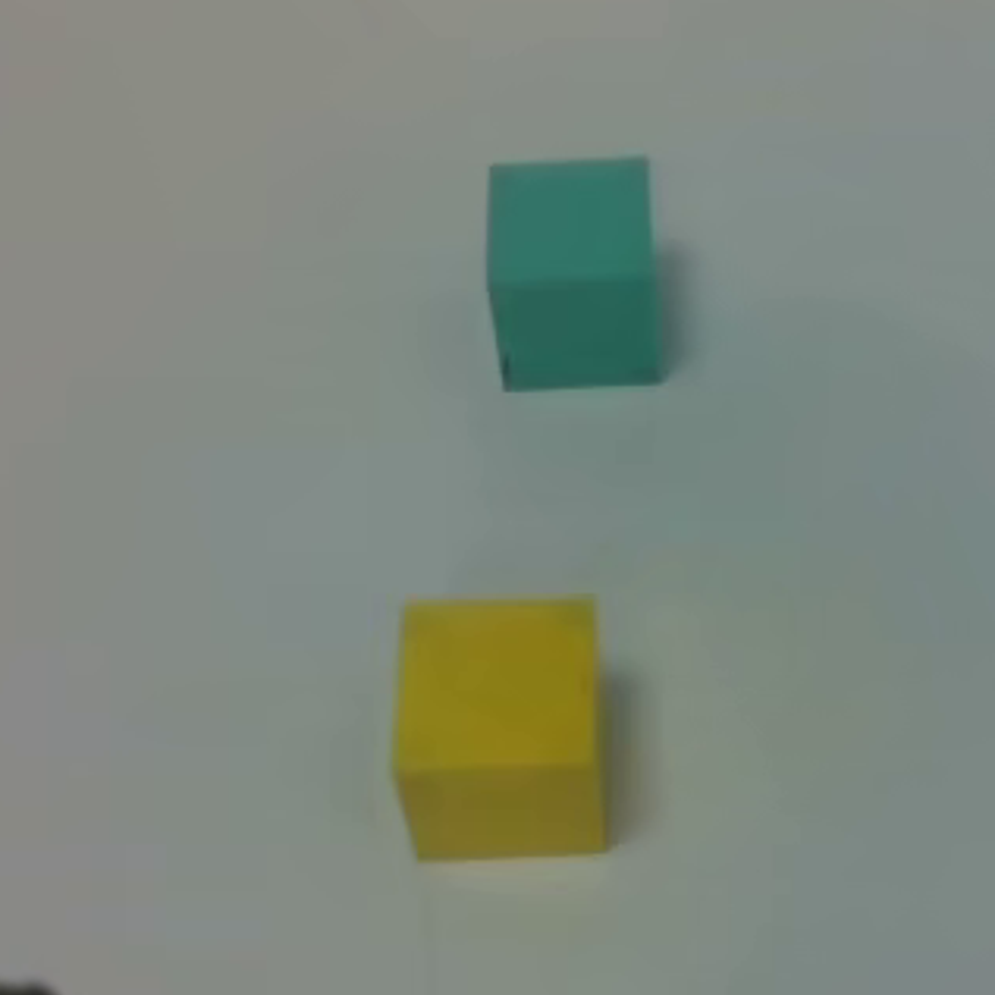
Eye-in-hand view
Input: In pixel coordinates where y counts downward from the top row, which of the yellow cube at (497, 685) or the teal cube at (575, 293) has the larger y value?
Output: The yellow cube
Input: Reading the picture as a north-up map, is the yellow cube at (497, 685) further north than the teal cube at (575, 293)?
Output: No
